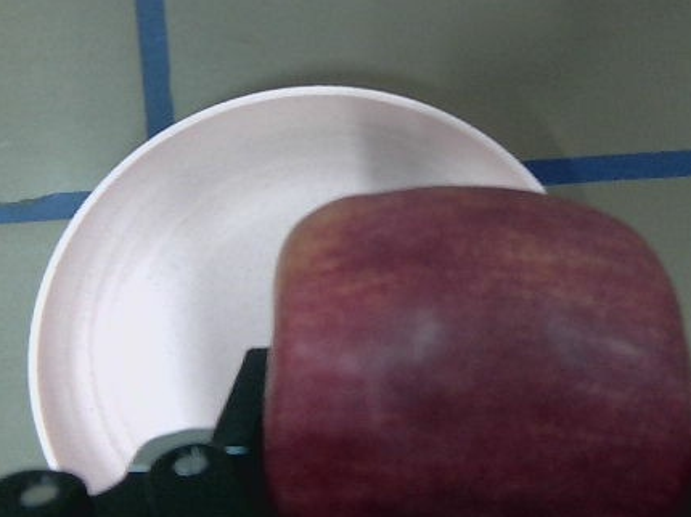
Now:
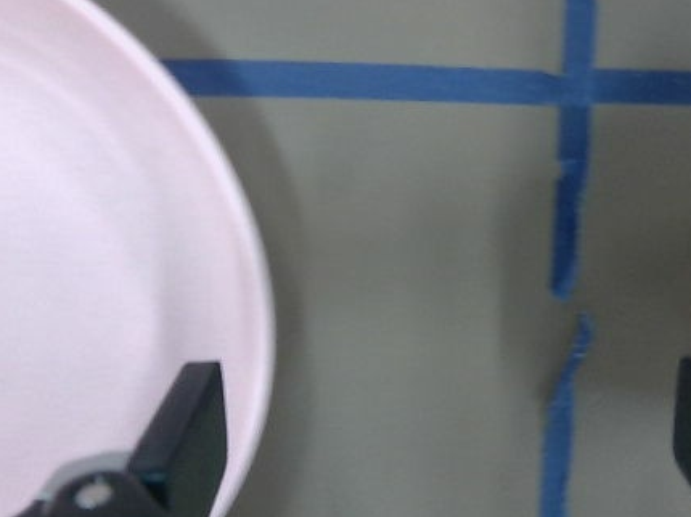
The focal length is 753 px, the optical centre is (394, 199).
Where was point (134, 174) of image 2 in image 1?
hidden
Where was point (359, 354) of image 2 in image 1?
hidden
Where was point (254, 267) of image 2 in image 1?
hidden
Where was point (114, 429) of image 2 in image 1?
hidden
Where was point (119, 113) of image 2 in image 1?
hidden
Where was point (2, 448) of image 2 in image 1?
hidden
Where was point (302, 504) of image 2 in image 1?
hidden
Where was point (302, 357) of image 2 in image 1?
hidden
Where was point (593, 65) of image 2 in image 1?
out of view
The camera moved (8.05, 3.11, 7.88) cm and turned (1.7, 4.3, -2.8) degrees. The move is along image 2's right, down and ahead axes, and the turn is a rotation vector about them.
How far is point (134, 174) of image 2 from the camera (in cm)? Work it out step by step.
Same point in image 1: hidden, so can't triangulate
Estimated depth ≈ 19.0 cm
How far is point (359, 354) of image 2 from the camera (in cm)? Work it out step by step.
Same point in image 1: hidden, so can't triangulate
Estimated depth ≈ 21.8 cm
